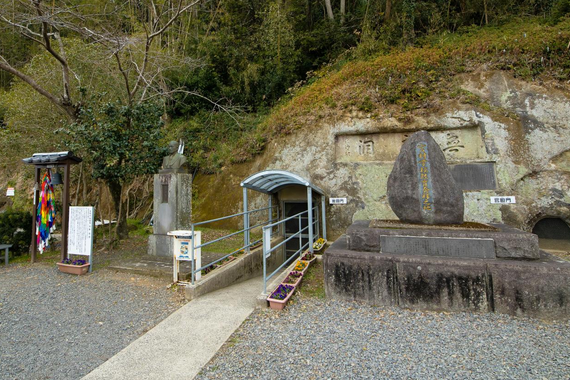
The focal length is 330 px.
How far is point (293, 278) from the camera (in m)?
5.627
